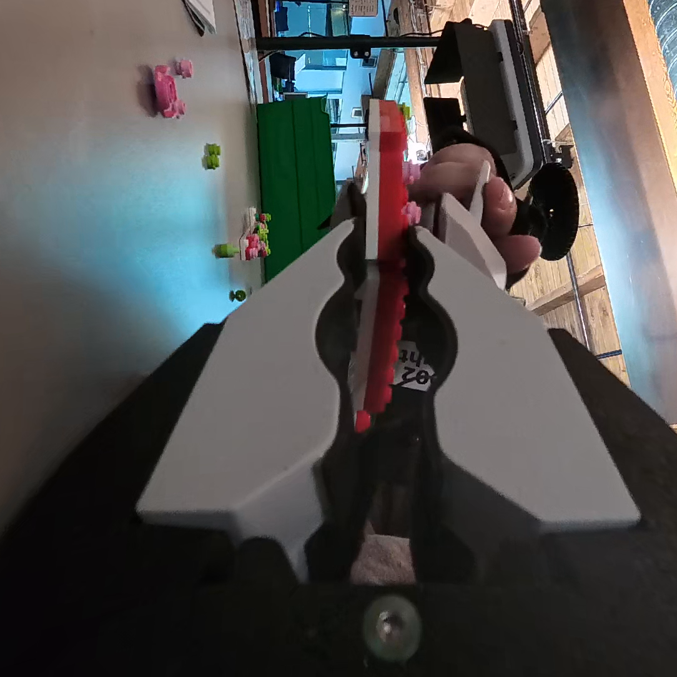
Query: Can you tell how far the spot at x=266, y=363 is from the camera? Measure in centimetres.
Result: 8.9 centimetres
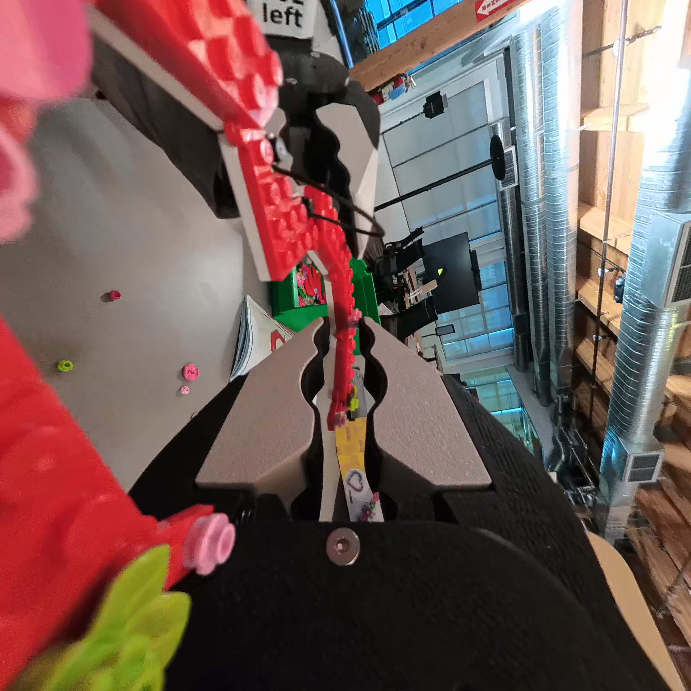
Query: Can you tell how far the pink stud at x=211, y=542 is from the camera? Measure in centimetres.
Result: 4.9 centimetres
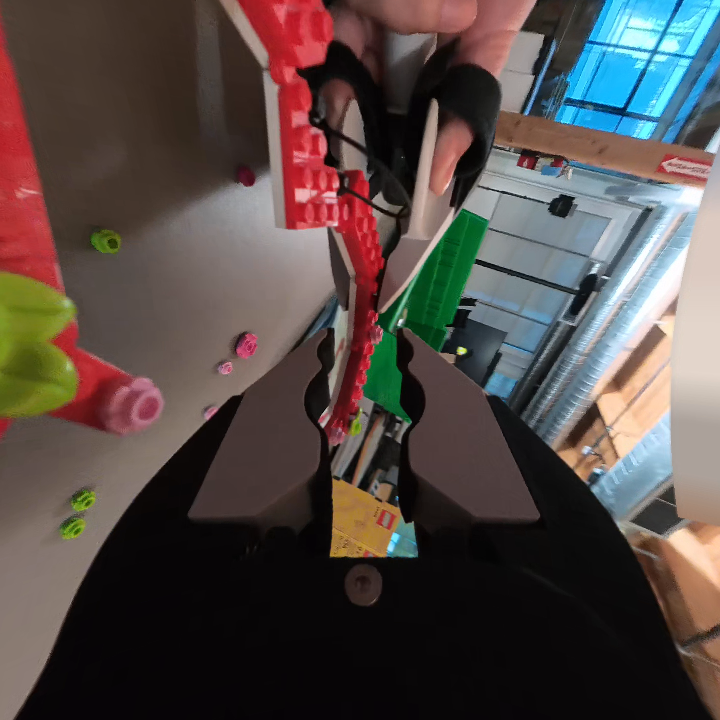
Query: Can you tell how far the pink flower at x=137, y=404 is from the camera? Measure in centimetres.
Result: 4.3 centimetres
